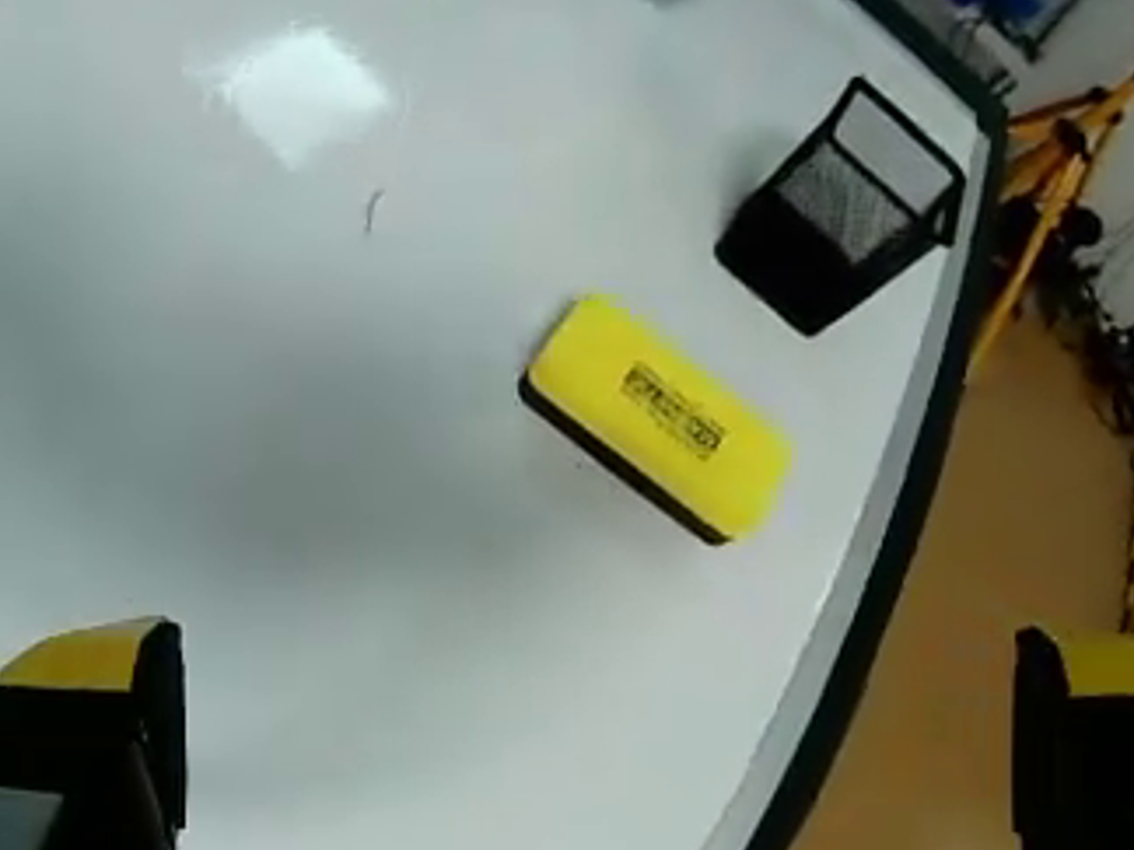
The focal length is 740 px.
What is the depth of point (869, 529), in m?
0.33
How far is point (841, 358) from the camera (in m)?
0.38
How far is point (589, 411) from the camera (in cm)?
27.5
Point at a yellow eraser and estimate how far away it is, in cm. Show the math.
Pixel: (607, 379)
Edge pixels: (549, 336), (772, 506)
Size in the image = sqrt((772 - 549)^2 + (506 - 336)^2) = 280 px
Physical size ≈ 11.1 cm
Distance = focal length * physical size / size in the image = 740 * 11.1 / 280 = 29.3 cm
